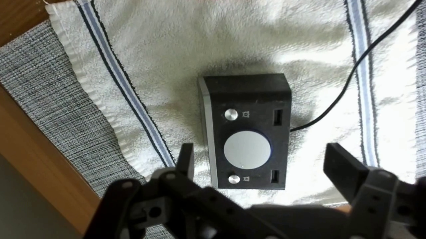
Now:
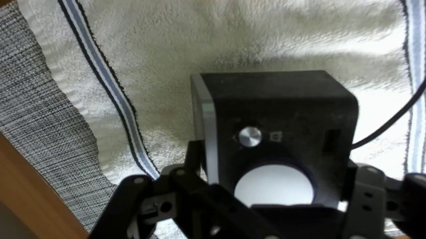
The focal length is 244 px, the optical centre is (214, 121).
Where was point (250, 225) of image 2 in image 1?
on the gripper
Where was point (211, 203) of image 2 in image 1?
on the gripper
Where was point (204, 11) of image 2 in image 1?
[198, 28]
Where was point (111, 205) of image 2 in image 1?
on the gripper
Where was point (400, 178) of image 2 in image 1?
[359, 157]
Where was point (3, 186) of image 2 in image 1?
[35, 169]
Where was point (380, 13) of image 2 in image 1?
[332, 29]
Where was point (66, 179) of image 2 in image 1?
[91, 163]
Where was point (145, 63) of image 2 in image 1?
[153, 68]
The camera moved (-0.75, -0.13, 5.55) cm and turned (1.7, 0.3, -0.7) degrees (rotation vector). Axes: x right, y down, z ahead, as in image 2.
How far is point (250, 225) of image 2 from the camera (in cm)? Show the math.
In image 1: it moves with the camera, so can't triangulate
Estimated depth ≈ 7.5 cm
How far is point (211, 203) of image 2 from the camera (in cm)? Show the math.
In image 1: it moves with the camera, so can't triangulate
Estimated depth ≈ 8.9 cm
